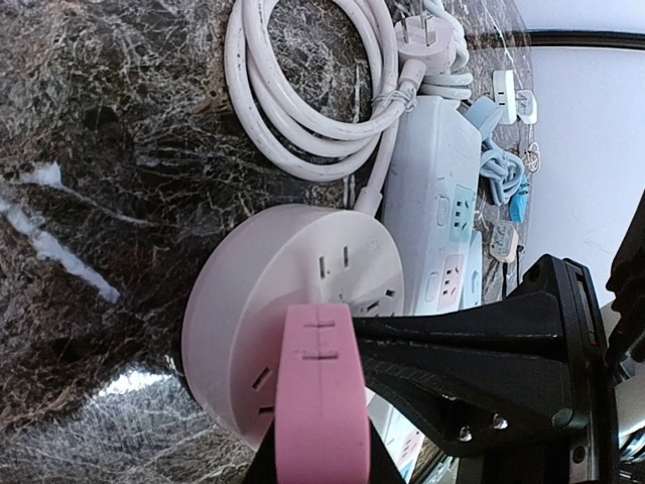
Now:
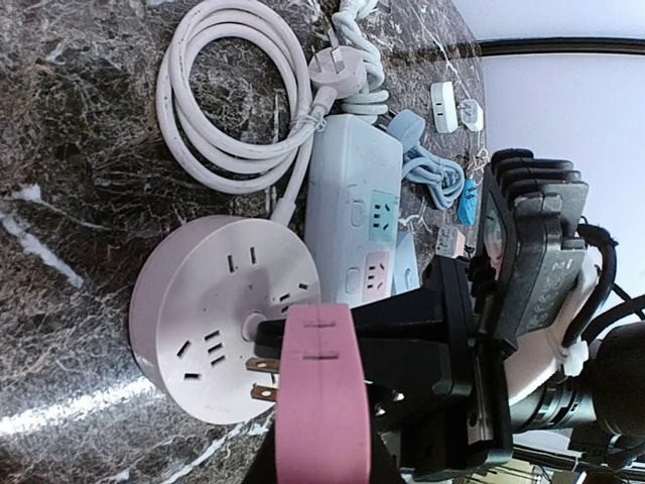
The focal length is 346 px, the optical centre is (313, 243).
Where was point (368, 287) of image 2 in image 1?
[443, 294]
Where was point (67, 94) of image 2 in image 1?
[102, 41]
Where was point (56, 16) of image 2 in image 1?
out of view
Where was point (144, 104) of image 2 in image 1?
[206, 61]
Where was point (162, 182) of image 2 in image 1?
[227, 163]
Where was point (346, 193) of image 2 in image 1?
[434, 187]
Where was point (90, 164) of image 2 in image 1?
[131, 137]
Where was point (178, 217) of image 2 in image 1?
[245, 209]
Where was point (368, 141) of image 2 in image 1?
[455, 128]
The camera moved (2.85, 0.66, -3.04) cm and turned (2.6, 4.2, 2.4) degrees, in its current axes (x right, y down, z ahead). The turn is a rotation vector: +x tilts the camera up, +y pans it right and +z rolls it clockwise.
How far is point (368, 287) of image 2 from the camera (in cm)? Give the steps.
In image 1: (443, 294)
Lens distortion: too large to triangulate
Depth ≈ 23.2 cm
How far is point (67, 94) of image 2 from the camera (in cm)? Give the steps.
In image 1: (102, 41)
Lens distortion: too large to triangulate
Depth ≈ 10.2 cm
